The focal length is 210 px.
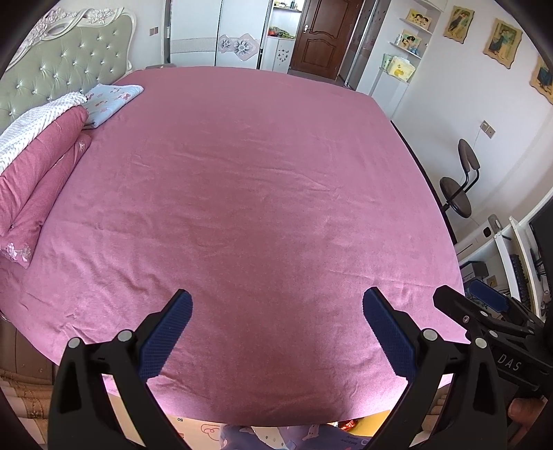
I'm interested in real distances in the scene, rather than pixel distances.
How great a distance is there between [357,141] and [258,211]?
0.664m

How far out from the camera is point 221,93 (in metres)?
0.963

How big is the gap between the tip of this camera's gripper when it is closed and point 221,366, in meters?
0.358

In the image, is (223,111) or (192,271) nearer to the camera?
(192,271)

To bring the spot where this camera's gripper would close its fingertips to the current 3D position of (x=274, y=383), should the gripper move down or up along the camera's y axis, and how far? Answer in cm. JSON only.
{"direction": "down", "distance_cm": 28.1}

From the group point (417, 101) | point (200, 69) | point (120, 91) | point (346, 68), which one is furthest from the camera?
point (346, 68)

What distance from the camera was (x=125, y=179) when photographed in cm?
58.5

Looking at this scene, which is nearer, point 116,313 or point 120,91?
point 116,313

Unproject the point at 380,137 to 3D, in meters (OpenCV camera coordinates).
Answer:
(0.574, -0.521, 1.007)

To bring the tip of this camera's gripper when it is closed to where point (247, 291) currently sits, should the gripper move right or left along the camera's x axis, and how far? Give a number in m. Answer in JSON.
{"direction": "left", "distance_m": 0.068}

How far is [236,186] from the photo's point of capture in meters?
0.631

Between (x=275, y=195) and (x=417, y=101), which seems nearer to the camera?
(x=275, y=195)

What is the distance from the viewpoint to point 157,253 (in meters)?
0.483

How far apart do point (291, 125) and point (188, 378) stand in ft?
3.188

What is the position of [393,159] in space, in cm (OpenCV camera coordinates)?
(57.5, -35.5, 90.3)

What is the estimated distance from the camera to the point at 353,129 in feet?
3.208

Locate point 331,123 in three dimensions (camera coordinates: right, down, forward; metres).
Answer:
(0.272, -0.543, 0.955)

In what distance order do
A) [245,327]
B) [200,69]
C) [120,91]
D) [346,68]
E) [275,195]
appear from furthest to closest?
[346,68]
[200,69]
[120,91]
[275,195]
[245,327]

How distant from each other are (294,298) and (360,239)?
0.890ft

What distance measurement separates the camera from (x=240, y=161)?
2.265ft

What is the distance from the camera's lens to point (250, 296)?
18.35 inches

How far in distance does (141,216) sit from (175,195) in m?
0.123

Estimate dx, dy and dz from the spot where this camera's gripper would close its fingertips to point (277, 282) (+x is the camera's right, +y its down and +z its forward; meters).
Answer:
(0.001, 0.085, 0.365)

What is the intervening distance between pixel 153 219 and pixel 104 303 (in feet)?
0.898

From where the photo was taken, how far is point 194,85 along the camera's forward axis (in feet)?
3.295

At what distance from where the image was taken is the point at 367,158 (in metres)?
0.845

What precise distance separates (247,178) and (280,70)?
252.2 centimetres
